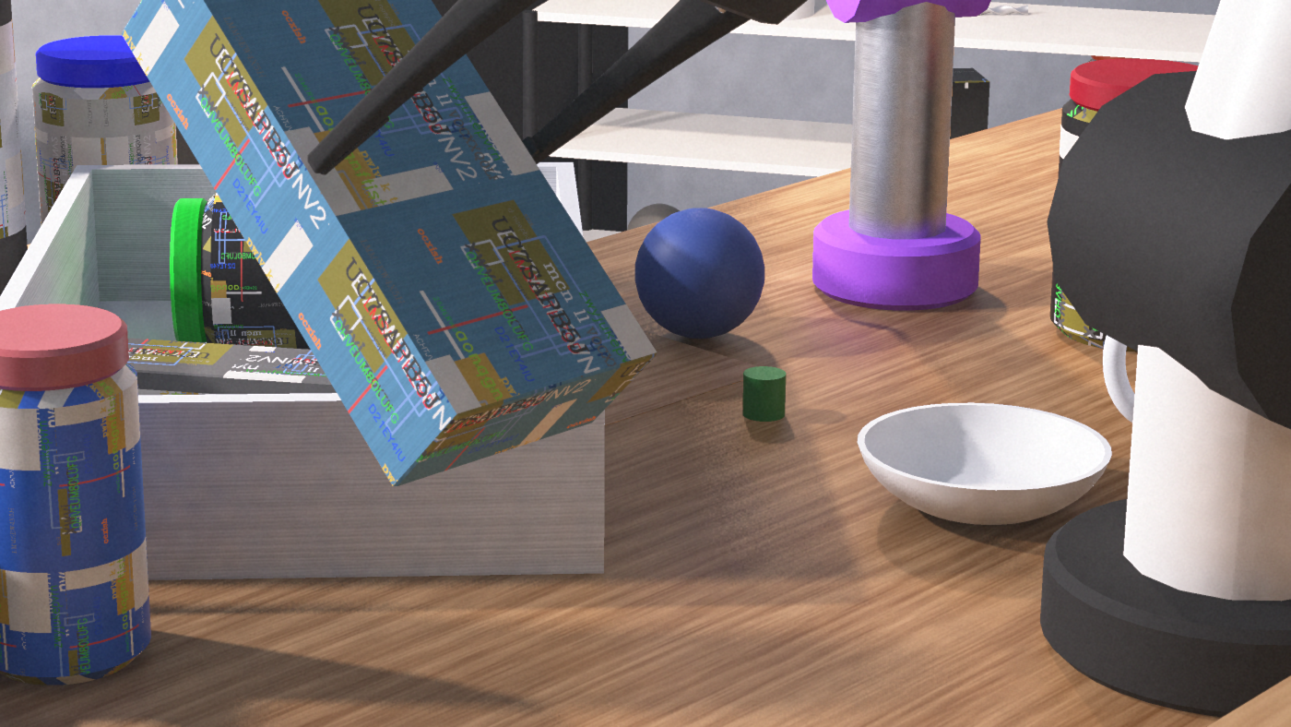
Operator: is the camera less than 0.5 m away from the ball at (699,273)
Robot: No
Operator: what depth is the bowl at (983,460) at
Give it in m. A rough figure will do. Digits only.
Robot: 1.2
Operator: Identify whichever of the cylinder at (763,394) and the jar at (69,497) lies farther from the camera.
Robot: cylinder
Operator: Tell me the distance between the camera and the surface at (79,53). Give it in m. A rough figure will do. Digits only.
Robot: 1.4
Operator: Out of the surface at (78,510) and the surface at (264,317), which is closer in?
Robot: surface at (78,510)
